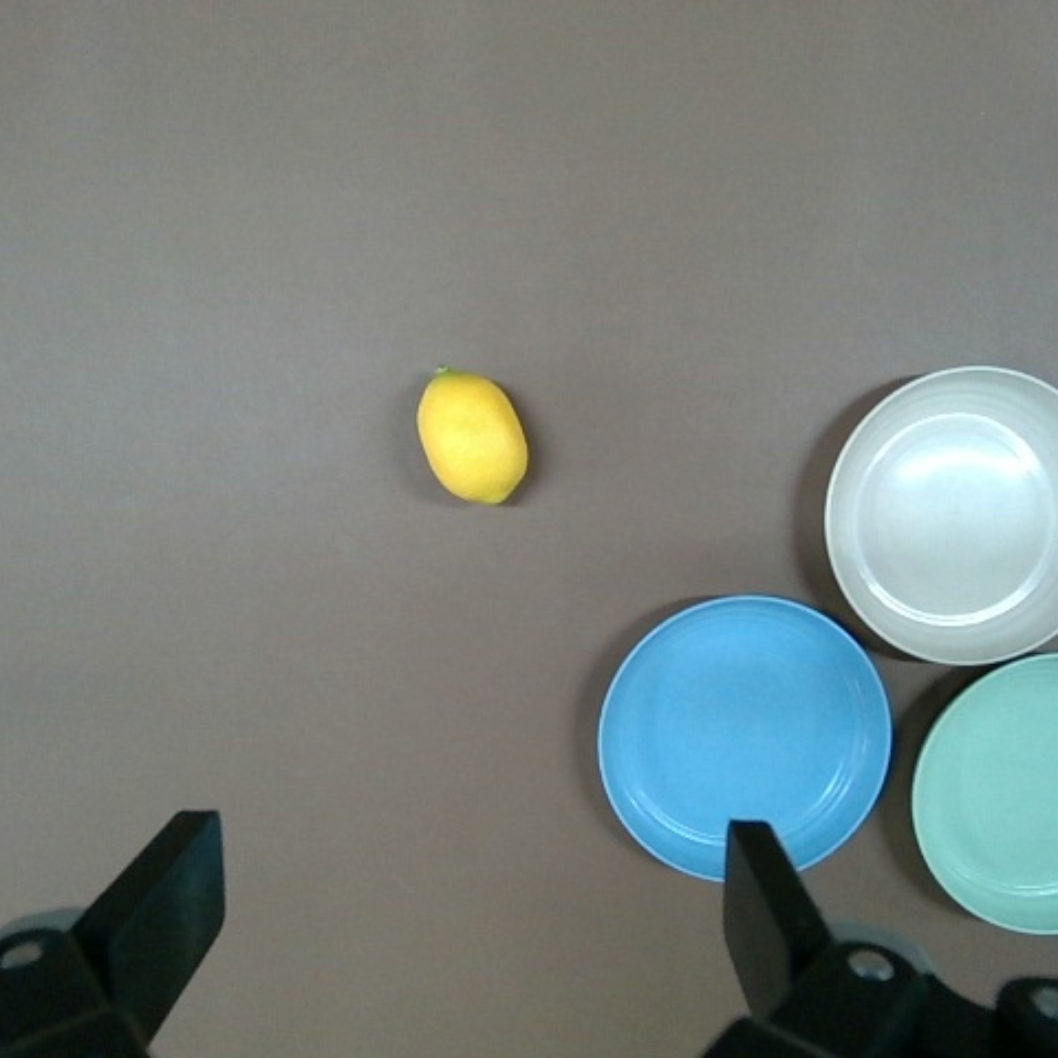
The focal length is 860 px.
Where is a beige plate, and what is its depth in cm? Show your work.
Location: (968, 514)
Edges: (972, 366), (972, 664)
Span in pixels = 664 − 366 = 298 px
Real span ≈ 19.8 cm
Depth = focal length × real span / span in pixels = 860 × 19.8 / 298 = 57.1 cm
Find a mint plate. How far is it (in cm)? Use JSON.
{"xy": [1052, 790], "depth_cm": 59.8}
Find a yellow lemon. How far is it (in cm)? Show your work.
Location: (474, 437)
Edges: (445, 369), (499, 504)
Span in pixels = √((499 − 445)² + (504 − 369)²) = 145 px
Real span ≈ 9.0 cm
Depth = focal length × real span / span in pixels = 860 × 9.0 / 145 = 53.4 cm
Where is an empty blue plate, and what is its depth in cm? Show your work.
Location: (743, 737)
Edges: (598, 738), (891, 738)
Span in pixels = 891 − 598 = 293 px
Real span ≈ 19.8 cm
Depth = focal length × real span / span in pixels = 860 × 19.8 / 293 = 58.1 cm
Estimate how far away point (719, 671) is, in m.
0.586
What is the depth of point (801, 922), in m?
0.116
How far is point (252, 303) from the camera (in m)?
0.569
